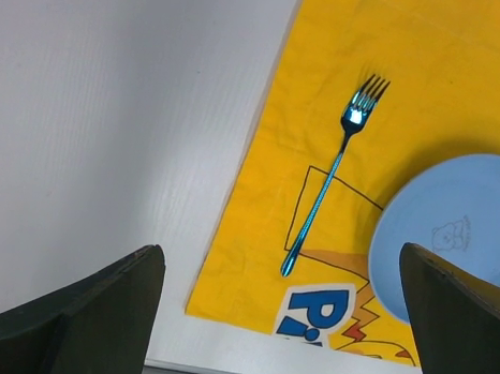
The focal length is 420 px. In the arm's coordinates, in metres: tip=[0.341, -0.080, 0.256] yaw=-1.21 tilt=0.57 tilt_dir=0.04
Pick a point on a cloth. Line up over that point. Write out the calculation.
Cloth: at (488, 80)
Spot straight below the gripper: (231, 136)
Gap right in the image ≈ 0.242 m
Gap up in the image ≈ 0.043 m
Image right, in the arm's axes = (cos(yaw), sin(yaw)) = (cos(-1.21), sin(-1.21)) = (0.353, -0.936)
Image up, in the arm's axes = (-sin(yaw), cos(yaw)) = (0.936, 0.353)
Move = gap right × image right + gap up × image up = 0.242 × (0.353, -0.936) + 0.043 × (0.936, 0.353) = (0.126, -0.211) m
Target = tip + move = (0.341, -0.080) + (0.126, -0.211) = (0.467, -0.291) m
Distance to move = √(0.126² + (-0.211)²) = 0.246 m
Already lined up (within 0.02 m)? 0.246 ≥ 0.02, so no
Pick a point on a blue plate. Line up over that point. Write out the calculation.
Blue plate: at (476, 209)
Spot straight below the gripper: (231, 136)
Gap right in the image ≈ 0.250 m
Gap up in the image ≈ -0.086 m
Image right, in the arm's axes = (cos(yaw), sin(yaw)) = (cos(-1.21), sin(-1.21)) = (0.353, -0.936)
Image up, in the arm's axes = (-sin(yaw), cos(yaw)) = (0.936, 0.353)
Move = gap right × image right + gap up × image up = 0.250 × (0.353, -0.936) + (-0.086) × (0.936, 0.353) = (0.008, -0.264) m
Target = tip + move = (0.341, -0.080) + (0.008, -0.264) = (0.349, -0.344) m
Distance to move = √(0.008² + (-0.264)²) = 0.264 m
Already lined up (within 0.02 m)? 0.264 ≥ 0.02, so no
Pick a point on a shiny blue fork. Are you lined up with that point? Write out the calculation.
Shiny blue fork: at (354, 118)
Spot straight below the gripper: (231, 136)
Gap right in the image ≈ 0.112 m
Gap up in the image ≈ 0.012 m
Image right, in the arm's axes = (cos(yaw), sin(yaw)) = (cos(-1.21), sin(-1.21)) = (0.353, -0.936)
Image up, in the arm's axes = (-sin(yaw), cos(yaw)) = (0.936, 0.353)
Move = gap right × image right + gap up × image up = 0.112 × (0.353, -0.936) + 0.012 × (0.936, 0.353) = (0.051, -0.101) m
Target = tip + move = (0.341, -0.080) + (0.051, -0.101) = (0.392, -0.181) m
Distance to move = √(0.051² + (-0.101)²) = 0.113 m
Lined up (within 0.02 m)? 0.113 ≥ 0.02, so no
